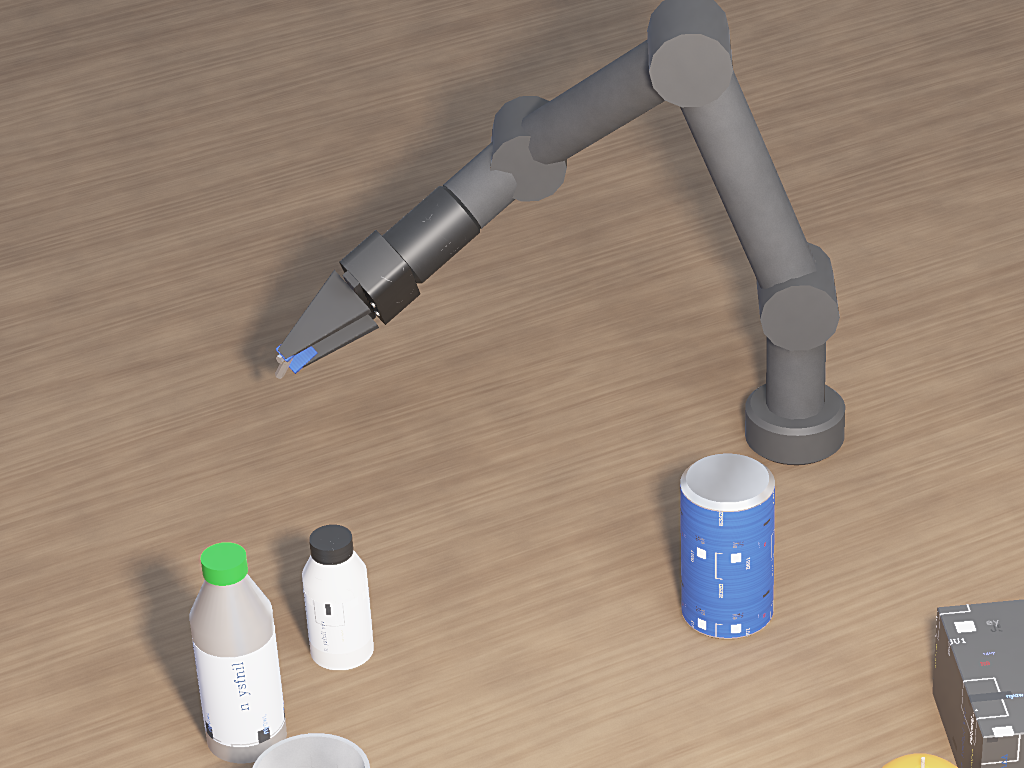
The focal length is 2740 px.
<question>How far is it from the spot at 832,238 over to the can seen at 727,546 in cm? Reply in plain English.</question>
<answer>roughly 57 cm</answer>
<question>Work out how far the bottle seen at 236,658 is from the camera's viewpoint. [cm] Reply in plain English.</question>
<answer>The depth is 182 cm.</answer>
<question>How far from the camera would you say the spot at 832,238 is in cm? Reply in plain English.</question>
<answer>The spot at 832,238 sits about 240 cm away.</answer>
<question>Range to the spot at 44,55 in cm? Reply in plain English.</question>
<answer>Roughly 276 cm.</answer>
<question>What's the distance to the can seen at 727,546 from the camera position in cm? Reply in plain English.</question>
<answer>Depth: 190 cm.</answer>
<question>Give the depth of the spot at 701,711 relative to the camera. [cm] Reply in plain English.</question>
<answer>About 189 cm.</answer>
<question>How far off is the spot at 640,453 from whoever took this picture in cm? Reply in plain English.</question>
<answer>Depth: 215 cm.</answer>
<question>Please verify whether the lens is less than 400 cm from the spot at 664,67.</question>
<answer>yes</answer>
